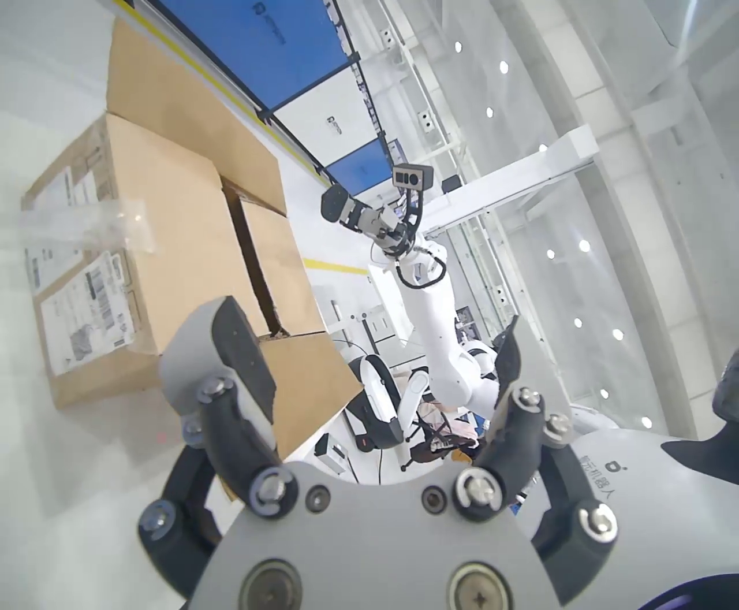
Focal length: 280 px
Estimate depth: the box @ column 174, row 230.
0.8 ft
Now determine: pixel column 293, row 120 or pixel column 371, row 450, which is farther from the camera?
pixel column 293, row 120
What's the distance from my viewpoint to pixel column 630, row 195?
16.0 ft
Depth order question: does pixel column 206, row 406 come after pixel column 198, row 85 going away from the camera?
no
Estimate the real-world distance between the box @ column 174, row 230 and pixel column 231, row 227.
0.3 ft
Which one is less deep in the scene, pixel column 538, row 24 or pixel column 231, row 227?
pixel column 231, row 227
